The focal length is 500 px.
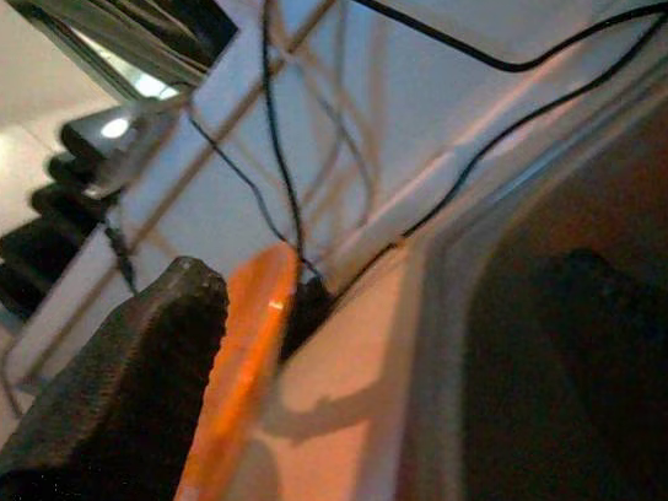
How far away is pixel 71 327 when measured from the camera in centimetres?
64.8

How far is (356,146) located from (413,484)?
0.308m

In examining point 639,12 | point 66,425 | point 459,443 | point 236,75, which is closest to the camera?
point 66,425

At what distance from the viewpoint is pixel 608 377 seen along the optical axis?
79 millimetres

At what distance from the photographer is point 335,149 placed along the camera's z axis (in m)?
0.453

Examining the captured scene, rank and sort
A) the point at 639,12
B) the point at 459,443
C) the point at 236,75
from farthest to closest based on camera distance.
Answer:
the point at 236,75, the point at 639,12, the point at 459,443

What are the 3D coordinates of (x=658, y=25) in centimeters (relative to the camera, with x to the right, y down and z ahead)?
(23.1, -16.0, 33.3)

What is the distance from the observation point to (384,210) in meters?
0.477

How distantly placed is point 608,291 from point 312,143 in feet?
1.290

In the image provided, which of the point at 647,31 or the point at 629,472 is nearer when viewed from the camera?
the point at 629,472

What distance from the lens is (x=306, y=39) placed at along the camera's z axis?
404 mm

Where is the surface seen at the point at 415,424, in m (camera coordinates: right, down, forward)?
(0.040, 0.085, 0.241)

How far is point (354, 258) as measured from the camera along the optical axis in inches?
19.69

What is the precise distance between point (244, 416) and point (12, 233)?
26.45 inches

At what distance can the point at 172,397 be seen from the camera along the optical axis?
0.073 meters

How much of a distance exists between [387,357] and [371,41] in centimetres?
25.2

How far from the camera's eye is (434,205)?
451 millimetres

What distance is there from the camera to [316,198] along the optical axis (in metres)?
0.479

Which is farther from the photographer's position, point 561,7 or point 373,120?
point 373,120

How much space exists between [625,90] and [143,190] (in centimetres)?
43.8

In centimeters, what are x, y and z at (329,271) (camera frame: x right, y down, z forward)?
(-0.5, 2.2, 51.1)

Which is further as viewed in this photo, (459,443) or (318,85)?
(318,85)
